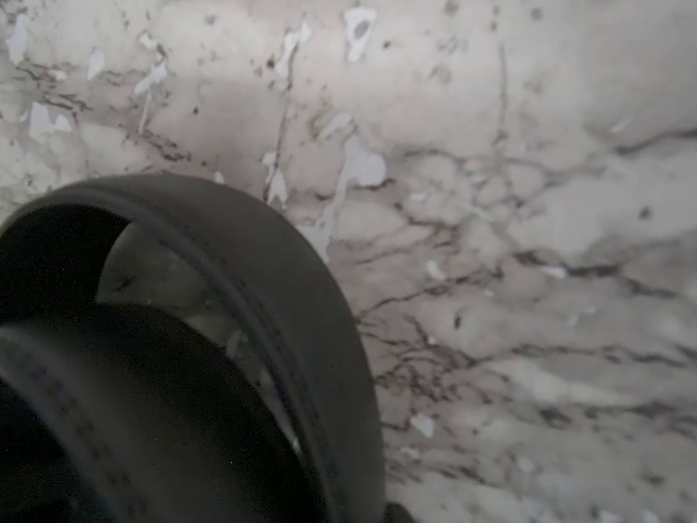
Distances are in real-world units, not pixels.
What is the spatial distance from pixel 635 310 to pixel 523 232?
0.02 meters

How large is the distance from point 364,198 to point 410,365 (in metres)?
0.03

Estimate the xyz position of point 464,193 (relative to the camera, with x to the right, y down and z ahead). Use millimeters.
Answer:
(21, -12, 94)

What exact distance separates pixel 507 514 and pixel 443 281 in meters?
0.05

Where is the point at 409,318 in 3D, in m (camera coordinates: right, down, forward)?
(0.012, 0.011, 0.097)

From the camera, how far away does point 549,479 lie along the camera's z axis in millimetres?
95

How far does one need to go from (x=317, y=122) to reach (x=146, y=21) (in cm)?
5.2

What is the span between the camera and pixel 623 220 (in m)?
0.09

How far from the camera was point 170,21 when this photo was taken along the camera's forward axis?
10.2 centimetres

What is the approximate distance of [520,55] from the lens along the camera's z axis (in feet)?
0.30

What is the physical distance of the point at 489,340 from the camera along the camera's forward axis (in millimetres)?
95

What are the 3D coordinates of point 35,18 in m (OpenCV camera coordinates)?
(-0.089, -0.065, 0.110)

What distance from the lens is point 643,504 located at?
9.2cm

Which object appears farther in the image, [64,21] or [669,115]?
[64,21]

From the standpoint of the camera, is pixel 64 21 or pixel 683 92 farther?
pixel 64 21

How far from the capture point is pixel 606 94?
88 millimetres

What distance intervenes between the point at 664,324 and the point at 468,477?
0.04 m

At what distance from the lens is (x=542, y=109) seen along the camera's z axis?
0.09 meters

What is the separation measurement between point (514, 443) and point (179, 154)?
0.10 m

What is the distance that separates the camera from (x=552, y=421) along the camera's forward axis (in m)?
0.09
